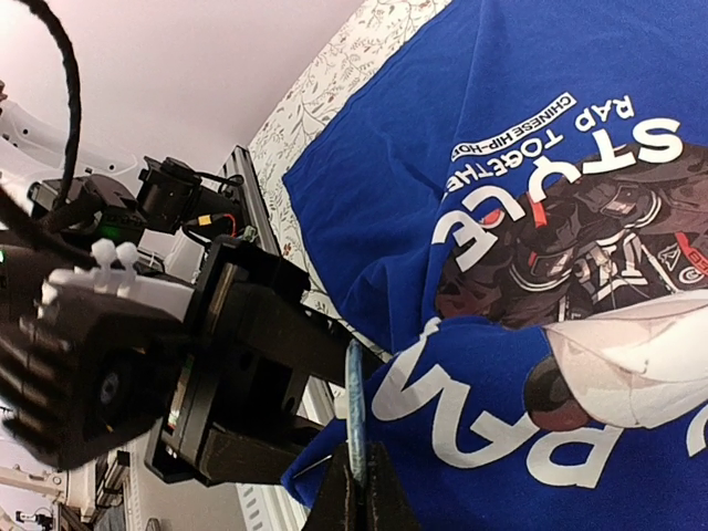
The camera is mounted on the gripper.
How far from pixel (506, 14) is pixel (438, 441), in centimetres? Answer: Roughly 32.5cm
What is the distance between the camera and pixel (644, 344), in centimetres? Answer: Roughly 8.8cm
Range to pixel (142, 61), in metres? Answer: Roughly 0.496m
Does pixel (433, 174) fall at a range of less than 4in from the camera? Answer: No
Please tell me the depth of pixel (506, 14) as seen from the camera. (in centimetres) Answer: Roughly 25.8cm
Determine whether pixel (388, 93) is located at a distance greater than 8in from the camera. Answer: Yes
